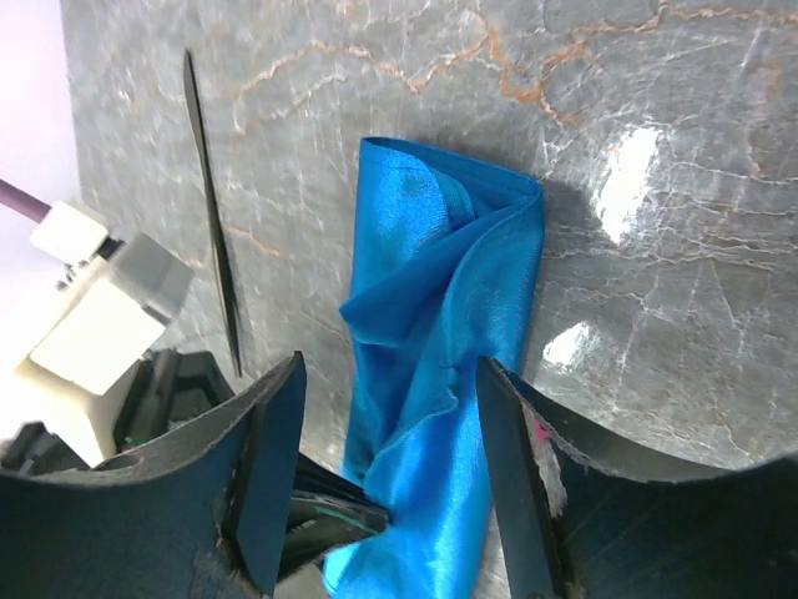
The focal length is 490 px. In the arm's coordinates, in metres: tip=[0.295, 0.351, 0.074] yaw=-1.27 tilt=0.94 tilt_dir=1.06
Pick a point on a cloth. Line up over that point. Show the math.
Cloth: at (447, 224)
Going straight down, the gripper lands at: (454, 343)
Offset right in the image ≈ -0.011 m
Offset up in the image ≈ 0.040 m
Image right, in the arm's axes = (cos(yaw), sin(yaw)) = (cos(-1.27), sin(-1.27)) = (0.296, -0.955)
Image up, in the arm's axes = (-sin(yaw), cos(yaw)) = (0.955, 0.296)
Move = offset right * image right + offset up * image up = -0.011 * (0.296, -0.955) + 0.040 * (0.955, 0.296) = (0.035, 0.022) m
Goal = tip + move = (0.295, 0.351) + (0.035, 0.022) = (0.330, 0.373) m
Length of the move = sqrt(0.035^2 + 0.022^2) = 0.041 m
Lined up already (within 0.02 m)? 0.041 >= 0.02, so no
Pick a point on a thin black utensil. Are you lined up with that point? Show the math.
Thin black utensil: at (190, 81)
Going straight down, the gripper lands at: (454, 343)
Offset right in the image ≈ -0.225 m
Offset up in the image ≈ 0.118 m
Image right, in the arm's axes = (cos(yaw), sin(yaw)) = (cos(-1.27), sin(-1.27)) = (0.296, -0.955)
Image up, in the arm's axes = (-sin(yaw), cos(yaw)) = (0.955, 0.296)
Move = offset right * image right + offset up * image up = -0.225 * (0.296, -0.955) + 0.118 * (0.955, 0.296) = (0.046, 0.250) m
Goal = tip + move = (0.295, 0.351) + (0.046, 0.250) = (0.341, 0.601) m
Length of the move = sqrt(0.046^2 + 0.250^2) = 0.254 m
Lined up (within 0.02 m)? 0.254 >= 0.02, so no
